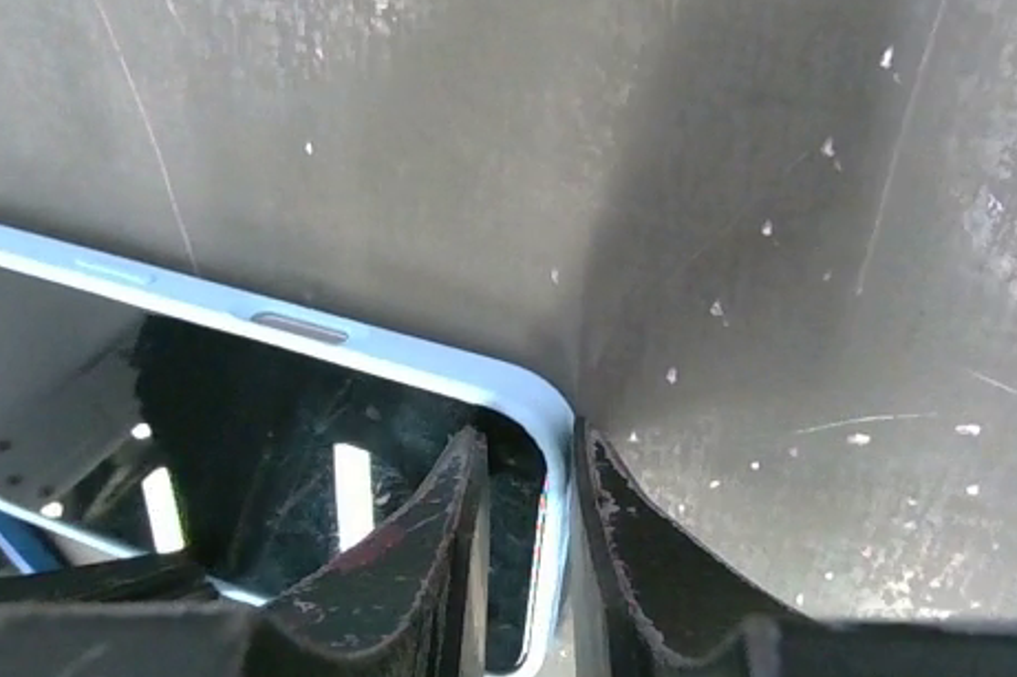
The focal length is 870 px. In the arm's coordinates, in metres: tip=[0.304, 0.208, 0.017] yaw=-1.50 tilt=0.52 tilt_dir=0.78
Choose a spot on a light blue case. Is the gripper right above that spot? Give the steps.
Light blue case: at (497, 384)
Where the gripper would land: (536, 442)
Gap right in the image ~ -0.007 m
Gap up in the image ~ 0.011 m
Image right, in the arm's axes = (cos(yaw), sin(yaw)) = (cos(-1.50), sin(-1.50)) = (0.071, -0.997)
Image up, in the arm's axes = (-sin(yaw), cos(yaw)) = (0.997, 0.071)
Move = gap right * image right + gap up * image up = -0.007 * (0.071, -0.997) + 0.011 * (0.997, 0.071) = (0.010, 0.008) m
Target = tip + move = (0.304, 0.208) + (0.010, 0.008) = (0.314, 0.216) m
Length of the move = sqrt(0.010**2 + 0.008**2) = 0.013 m
Lined up (within 0.02 m)? 0.013 < 0.02, so yes
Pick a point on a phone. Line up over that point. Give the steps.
Phone: at (140, 406)
Where the gripper would land: (536, 442)
Gap right in the image ~ -0.086 m
Gap up in the image ~ -0.011 m (measured parallel to the ground, though from here the point appears above the landing spot)
Image right, in the arm's axes = (cos(yaw), sin(yaw)) = (cos(-1.50), sin(-1.50)) = (0.071, -0.997)
Image up, in the arm's axes = (-sin(yaw), cos(yaw)) = (0.997, 0.071)
Move = gap right * image right + gap up * image up = -0.086 * (0.071, -0.997) + (-0.011) * (0.997, 0.071) = (-0.017, 0.085) m
Target = tip + move = (0.304, 0.208) + (-0.017, 0.085) = (0.287, 0.293) m
Length of the move = sqrt((-0.017)**2 + 0.085**2) = 0.087 m
Already lined up (within 0.02 m)? 0.087 >= 0.02, so no
